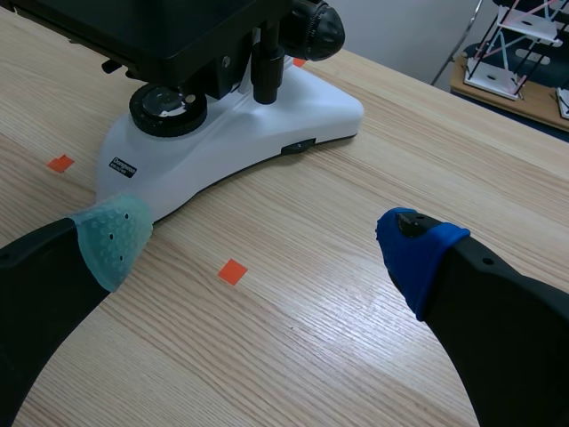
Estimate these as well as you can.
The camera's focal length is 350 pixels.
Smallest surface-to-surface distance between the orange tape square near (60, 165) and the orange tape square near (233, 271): 20 cm
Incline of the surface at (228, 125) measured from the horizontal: 41°
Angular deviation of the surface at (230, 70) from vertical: 10°
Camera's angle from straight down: 34°
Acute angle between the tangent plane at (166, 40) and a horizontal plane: 2°
